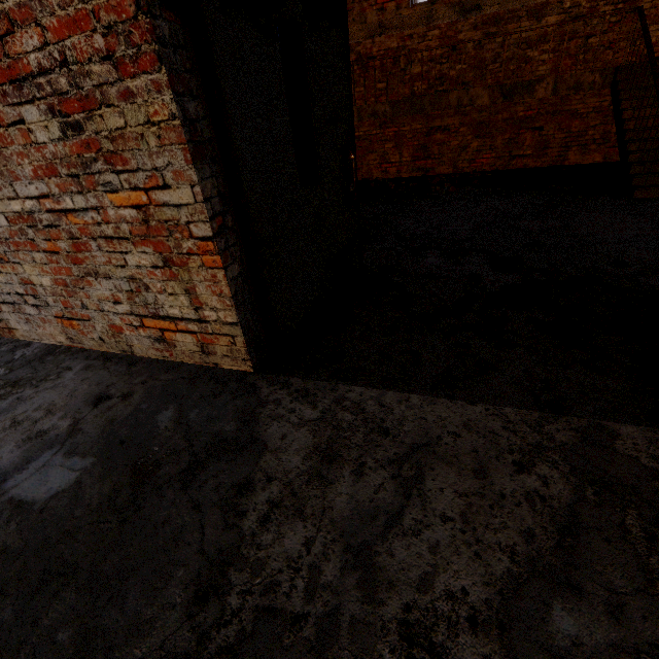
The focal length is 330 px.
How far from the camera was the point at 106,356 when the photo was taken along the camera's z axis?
278 centimetres

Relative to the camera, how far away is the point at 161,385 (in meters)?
2.35

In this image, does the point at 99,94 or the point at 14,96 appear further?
the point at 14,96

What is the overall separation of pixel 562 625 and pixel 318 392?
144 cm

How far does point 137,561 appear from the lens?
4.44 ft

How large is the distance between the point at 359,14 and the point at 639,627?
36.2 ft

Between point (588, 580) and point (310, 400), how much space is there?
1431 mm

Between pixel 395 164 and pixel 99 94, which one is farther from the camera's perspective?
pixel 395 164

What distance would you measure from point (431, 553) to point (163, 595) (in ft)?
3.38

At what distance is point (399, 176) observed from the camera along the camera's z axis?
958 centimetres

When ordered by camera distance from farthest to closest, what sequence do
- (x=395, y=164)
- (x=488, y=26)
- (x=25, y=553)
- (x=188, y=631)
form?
(x=395, y=164) > (x=488, y=26) > (x=25, y=553) > (x=188, y=631)

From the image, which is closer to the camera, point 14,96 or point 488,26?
point 14,96

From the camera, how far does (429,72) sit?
26.7 feet

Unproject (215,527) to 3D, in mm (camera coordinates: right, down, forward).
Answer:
(-497, 865, 1438)

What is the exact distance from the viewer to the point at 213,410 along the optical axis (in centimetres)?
207

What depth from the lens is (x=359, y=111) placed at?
7.68 metres

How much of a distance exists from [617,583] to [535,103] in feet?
32.6

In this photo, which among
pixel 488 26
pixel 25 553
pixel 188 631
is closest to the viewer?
pixel 188 631

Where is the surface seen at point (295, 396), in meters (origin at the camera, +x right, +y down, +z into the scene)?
(-0.22, 0.43, 2.10)

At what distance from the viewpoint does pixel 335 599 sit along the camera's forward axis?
1171 mm

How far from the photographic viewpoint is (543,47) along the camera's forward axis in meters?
7.29

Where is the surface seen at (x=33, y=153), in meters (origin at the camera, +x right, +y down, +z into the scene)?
(-1.77, -1.05, 1.97)

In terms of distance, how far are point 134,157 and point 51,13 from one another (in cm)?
62
